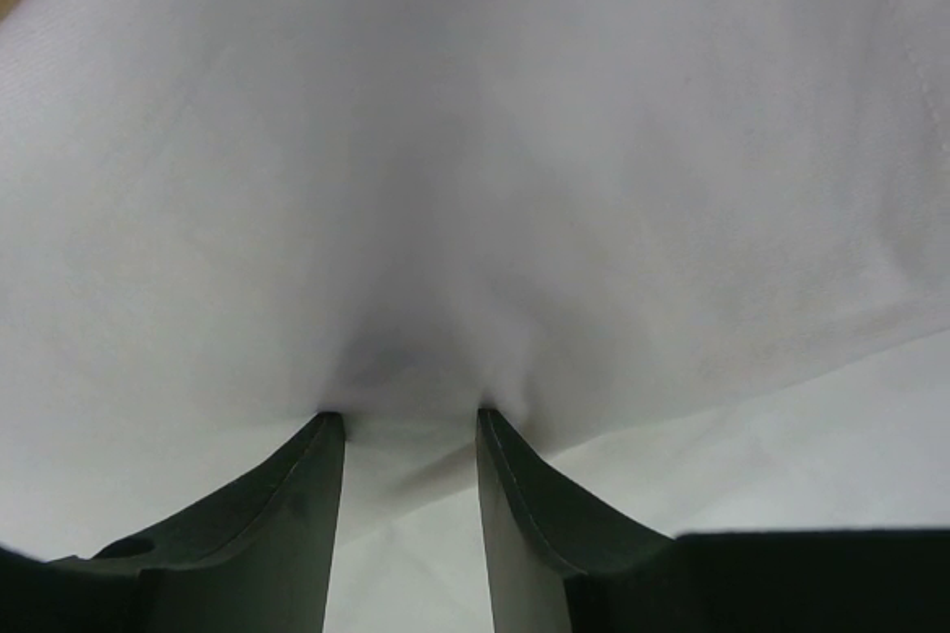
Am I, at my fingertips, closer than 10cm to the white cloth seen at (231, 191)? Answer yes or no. yes
